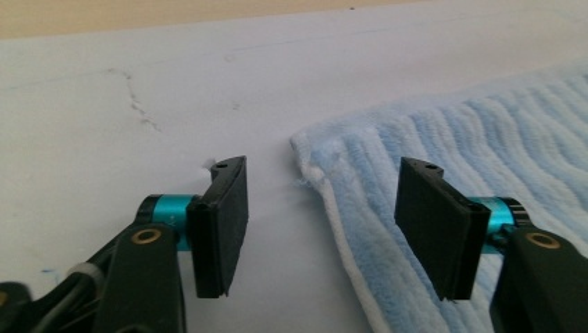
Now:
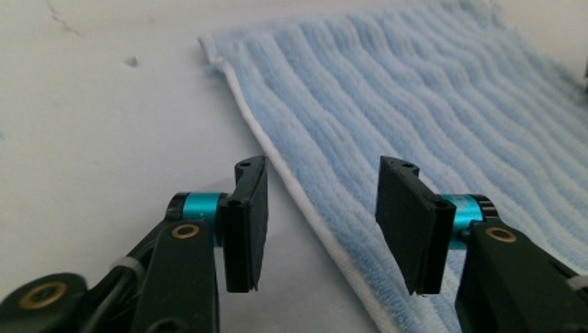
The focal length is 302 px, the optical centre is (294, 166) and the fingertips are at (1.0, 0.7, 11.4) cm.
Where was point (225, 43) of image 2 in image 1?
[321, 144]
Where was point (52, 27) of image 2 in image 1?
[128, 118]
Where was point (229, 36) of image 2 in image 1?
[326, 134]
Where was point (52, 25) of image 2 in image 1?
[128, 116]
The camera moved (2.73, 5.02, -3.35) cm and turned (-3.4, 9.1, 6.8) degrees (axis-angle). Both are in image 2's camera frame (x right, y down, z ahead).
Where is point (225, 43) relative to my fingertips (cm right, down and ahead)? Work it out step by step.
Same point in image 1: (321, 144)
Lens distortion: small
Corrected for the turn = (321, 144) rotated by (3.4, -9.1, -6.8) degrees = (269, 126)
Shift in y = 126 - 43 = 83 px
Pixels from centre = 126 - 166 = -40 px
Depth = (focal length · move down - pixels from centre · move ahead) / shift = (302 · 5.02 - (-40) · (-3.35)) / 83 = (1516.04 - 134) / 83 = 1382.04 / 83 = 16.7 cm
Right of the camera = (x - centre x) · depth / focal length = (225 - 294) · 16.7 / 302 = -3.8 cm
Down from the camera = (y - centre y) · depth / focal length = (43 - 166) · 16.7 / 302 = -6.8 cm
Offset = (right, down, depth) - fingertips = (-3.8, -6.8, 16.7) - (1.0, 0.7, 11.4) = (-4.8, -7.5, 5.3) cm
Would closing now pinch that exact spot? no
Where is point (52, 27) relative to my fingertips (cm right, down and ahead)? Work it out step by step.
Same point in image 1: (128, 118)
Lens distortion: small
Corrected for the turn = (128, 118) rotated by (3.4, -9.1, -6.8) degrees = (50, 119)
Shift in y = 119 - 27 = 92 px
Pixels from centre = 119 - 166 = -47 px
Depth = (focal length · move down - pixels from centre · move ahead) / shift = (302 · 5.02 - (-47) · (-3.35)) / 92 = (1516.04 - 157.45) / 92 = 1358.59 / 92 = 14.8 cm
Right of the camera ≈ -12.0 cm
Down from the camera ≈ -6.9 cm
Offset = (right, down, depth) - fingertips = (-12.0, -6.9, 14.8) - (1.0, 0.7, 11.4) = (-13.0, -7.6, 3.4) cm
Would closing now pinch that exact spot? no
